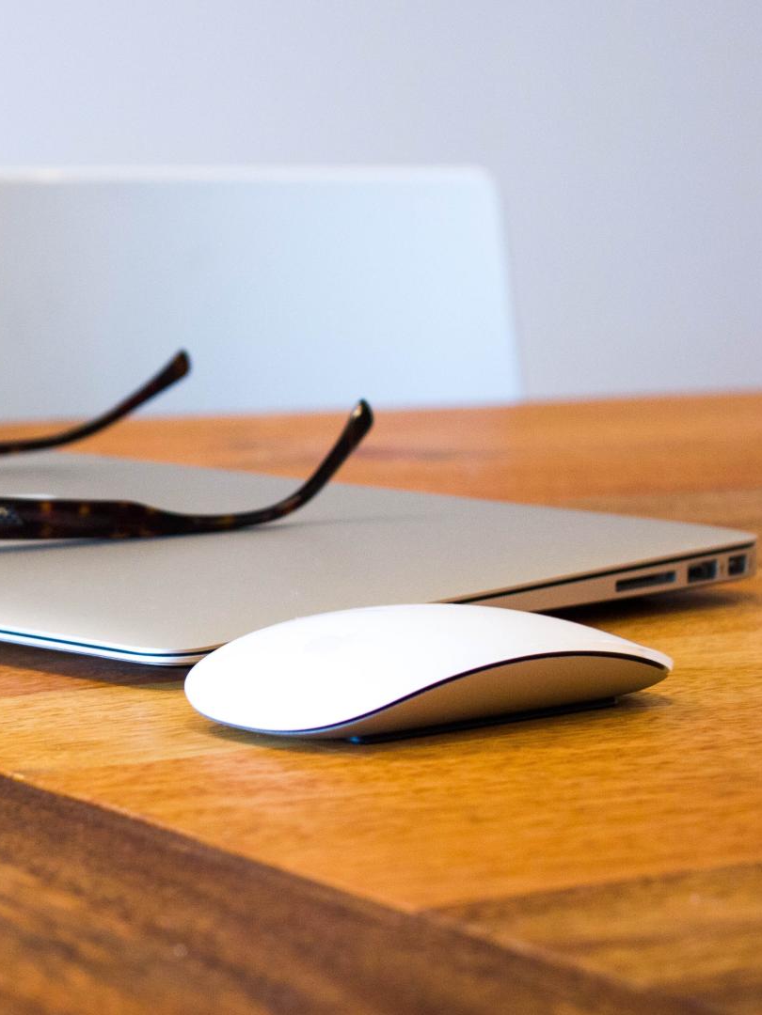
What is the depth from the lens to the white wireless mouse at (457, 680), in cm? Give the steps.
Edges: (192, 708), (657, 652)
Actual size parallel to the image plane ≈ 10.1 cm
Apparent size = √((657 − 192)² + (708 − 652)²) = 468 px
Focal length ≈ 3810 px
Distance = focal length × actual size / apparent size = 3810 × 10.1 / 468 = 82.2 cm
